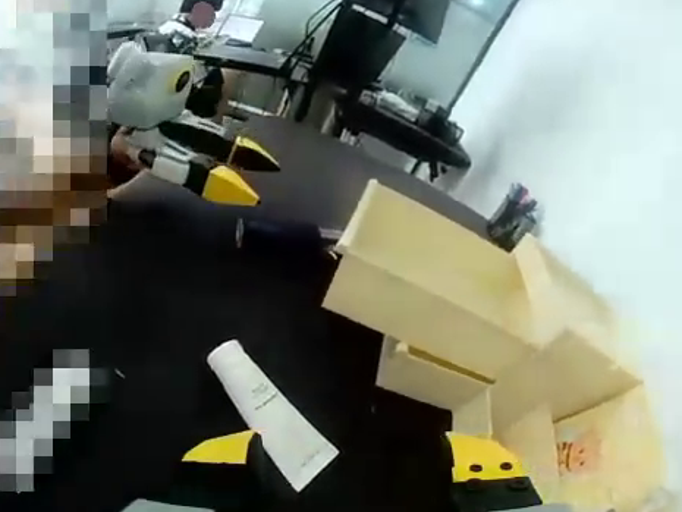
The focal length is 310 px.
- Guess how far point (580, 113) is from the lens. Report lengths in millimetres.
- approx. 582 millimetres
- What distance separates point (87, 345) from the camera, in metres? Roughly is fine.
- approx. 0.18 metres
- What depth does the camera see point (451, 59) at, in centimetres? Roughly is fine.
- approx. 199 centimetres
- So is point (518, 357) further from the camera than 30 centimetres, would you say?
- no
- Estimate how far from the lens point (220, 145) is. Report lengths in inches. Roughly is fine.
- approx. 11 inches
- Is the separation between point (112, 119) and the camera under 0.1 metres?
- no
